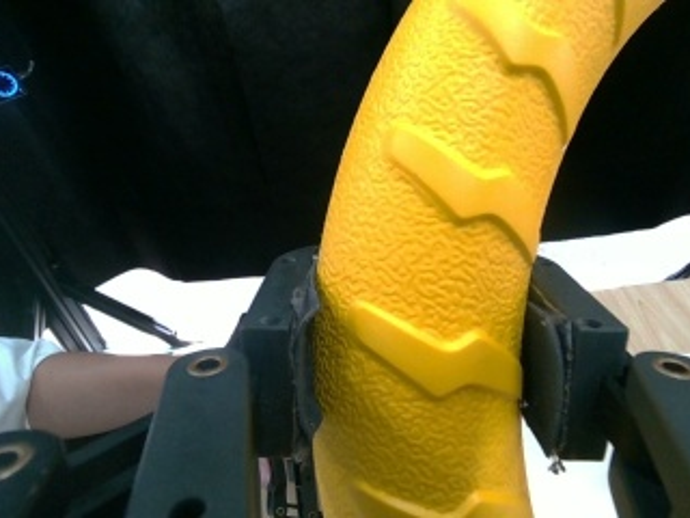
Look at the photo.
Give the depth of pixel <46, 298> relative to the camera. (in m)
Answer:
About 1.456 meters.
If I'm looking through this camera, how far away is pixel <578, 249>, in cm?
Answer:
About 130.2 centimeters.
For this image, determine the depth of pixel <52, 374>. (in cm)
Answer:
About 47.5 centimeters.
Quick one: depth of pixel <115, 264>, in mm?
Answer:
About 1520 millimeters.
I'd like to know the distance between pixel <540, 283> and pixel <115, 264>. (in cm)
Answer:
About 162.3 centimeters.
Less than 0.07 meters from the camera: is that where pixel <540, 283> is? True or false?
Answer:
False.
